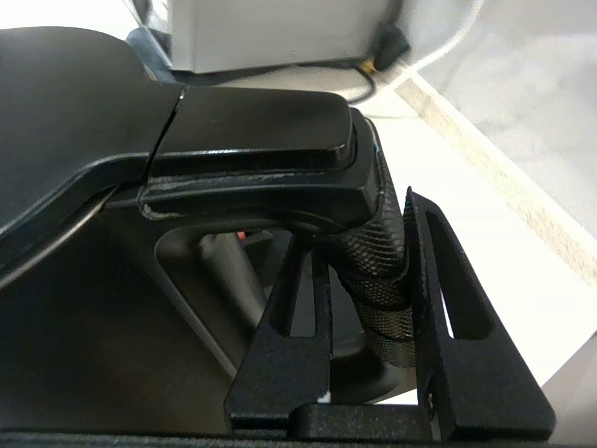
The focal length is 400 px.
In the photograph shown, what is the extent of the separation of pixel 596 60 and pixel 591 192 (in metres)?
0.16

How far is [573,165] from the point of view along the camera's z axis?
493 millimetres

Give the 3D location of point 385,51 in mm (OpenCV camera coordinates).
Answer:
(147, -291, 670)

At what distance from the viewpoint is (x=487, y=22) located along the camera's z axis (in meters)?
0.53

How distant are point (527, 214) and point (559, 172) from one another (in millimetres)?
76

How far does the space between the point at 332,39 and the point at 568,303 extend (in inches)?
20.25

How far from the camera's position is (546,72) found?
0.49m

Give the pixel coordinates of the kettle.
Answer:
(35, 125)

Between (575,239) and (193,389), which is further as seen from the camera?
(575,239)

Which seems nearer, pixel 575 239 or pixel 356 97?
pixel 575 239

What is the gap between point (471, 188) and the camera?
58.3cm

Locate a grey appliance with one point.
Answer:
(272, 32)

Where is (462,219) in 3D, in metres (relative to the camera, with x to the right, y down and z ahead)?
(0.227, -0.006, 0.538)

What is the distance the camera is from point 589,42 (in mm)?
435

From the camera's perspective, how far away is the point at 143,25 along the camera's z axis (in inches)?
22.30

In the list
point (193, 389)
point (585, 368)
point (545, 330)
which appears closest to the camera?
point (193, 389)

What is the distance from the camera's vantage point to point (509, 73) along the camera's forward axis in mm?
528

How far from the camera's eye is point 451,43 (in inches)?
23.20

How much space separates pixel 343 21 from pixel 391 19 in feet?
0.32
